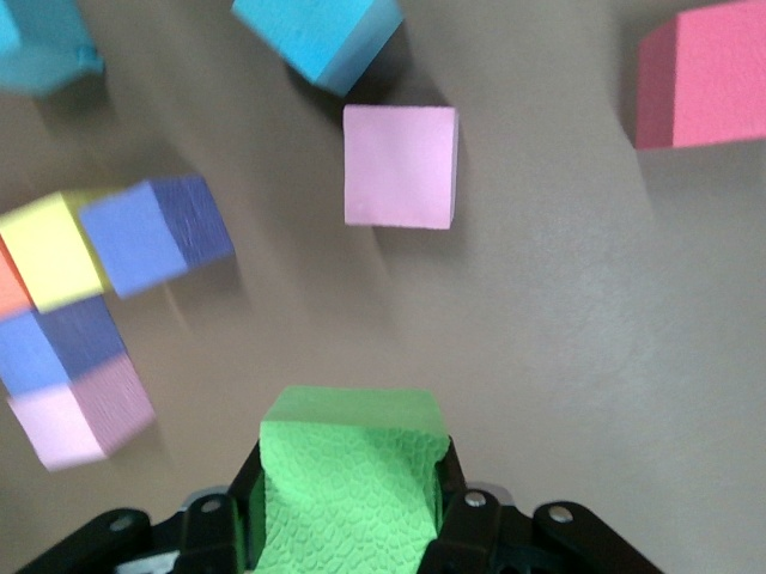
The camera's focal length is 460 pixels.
Q1. To swap the places of the green block near <350, 457> and the red-pink block near <703, 60>, which way in the image must the red-pink block near <703, 60> move, right or left?
A1. Left.

Q2. Pushing the red-pink block near <703, 60> in a straight line until it touches the orange block near <14, 298>: which way does the red-pink block near <703, 60> travel in the camera's view, left or right?
A2. Left.

Q3. In a camera coordinate system whose z axis points into the scene, would the green block near <350, 457> sit at a higher z than the orange block near <14, 298>?
A3. No.

Q4. If the yellow block near <49, 245> drifted to the right in the image, would it gain clearance from the green block near <350, 457>?
A4. No.

Q5. Rebuilding this photo as paper cutout layers, should the yellow block near <49, 245> be placed in front of the green block near <350, 457>?
A5. No.

